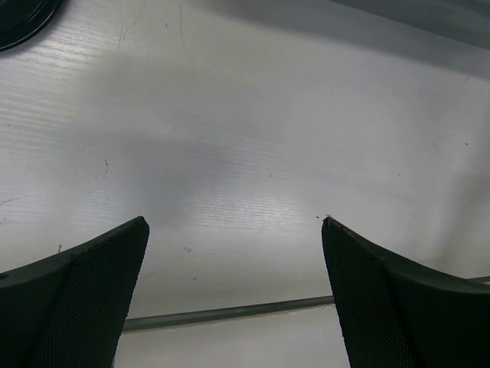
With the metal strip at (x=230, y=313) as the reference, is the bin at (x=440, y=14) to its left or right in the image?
Right.
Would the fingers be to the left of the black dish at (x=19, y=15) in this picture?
No.
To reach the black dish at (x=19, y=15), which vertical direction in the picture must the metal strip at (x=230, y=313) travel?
Up.
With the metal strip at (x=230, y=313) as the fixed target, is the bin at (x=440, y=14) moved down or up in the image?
Down.
